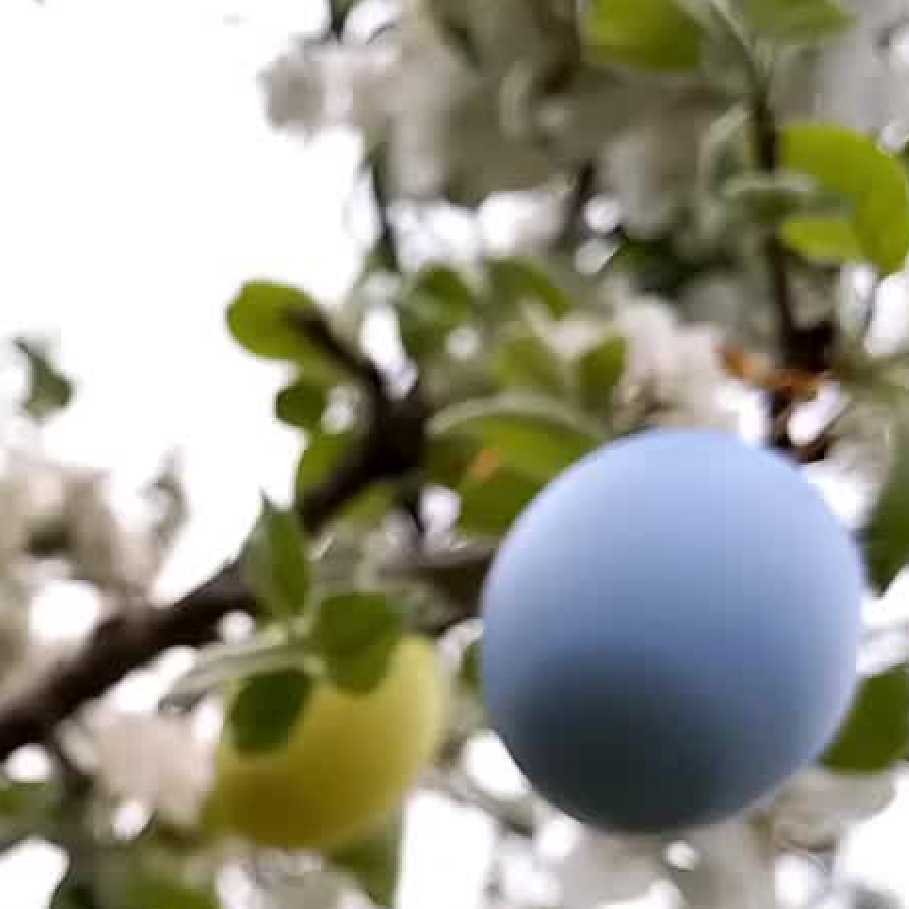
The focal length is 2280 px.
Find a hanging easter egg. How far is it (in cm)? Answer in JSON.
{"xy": [672, 632], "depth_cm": 27.4}
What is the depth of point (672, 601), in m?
0.27
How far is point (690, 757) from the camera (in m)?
0.28
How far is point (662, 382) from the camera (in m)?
0.34
